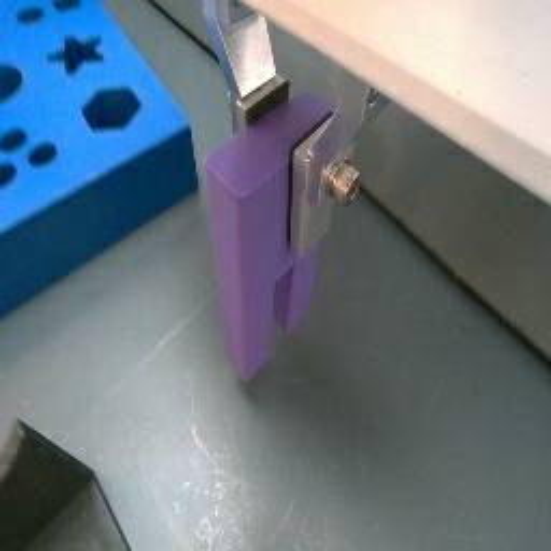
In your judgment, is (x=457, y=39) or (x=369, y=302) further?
(x=369, y=302)

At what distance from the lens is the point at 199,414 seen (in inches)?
8.14

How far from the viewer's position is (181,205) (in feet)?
0.914

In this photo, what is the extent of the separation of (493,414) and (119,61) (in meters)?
0.342

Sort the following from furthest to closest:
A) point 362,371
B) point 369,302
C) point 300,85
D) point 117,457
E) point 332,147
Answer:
point 300,85, point 369,302, point 362,371, point 117,457, point 332,147

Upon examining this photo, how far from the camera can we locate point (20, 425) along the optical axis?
12.9cm

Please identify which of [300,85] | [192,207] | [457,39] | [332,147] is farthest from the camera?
[300,85]

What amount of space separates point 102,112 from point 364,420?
0.262 m

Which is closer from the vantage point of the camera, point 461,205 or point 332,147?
point 332,147

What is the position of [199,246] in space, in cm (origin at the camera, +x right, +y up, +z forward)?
(-5.5, 1.7, 26.2)

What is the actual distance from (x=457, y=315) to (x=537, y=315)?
0.048 m

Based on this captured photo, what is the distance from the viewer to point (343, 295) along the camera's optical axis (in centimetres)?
24.8

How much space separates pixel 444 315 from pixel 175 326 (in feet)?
0.635

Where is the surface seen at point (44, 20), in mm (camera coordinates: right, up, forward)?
(-203, 173, 301)

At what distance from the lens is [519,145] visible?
0.199 ft

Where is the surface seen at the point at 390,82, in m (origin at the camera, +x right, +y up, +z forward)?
(0.026, 0.031, 0.072)

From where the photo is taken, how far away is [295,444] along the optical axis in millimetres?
202

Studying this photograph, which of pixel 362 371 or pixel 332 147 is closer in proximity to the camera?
pixel 332 147

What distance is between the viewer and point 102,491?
0.603 ft

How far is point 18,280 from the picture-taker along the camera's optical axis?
0.222 metres

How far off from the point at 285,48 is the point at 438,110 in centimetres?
28.9

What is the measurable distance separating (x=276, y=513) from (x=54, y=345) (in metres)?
0.165

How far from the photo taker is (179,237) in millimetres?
264
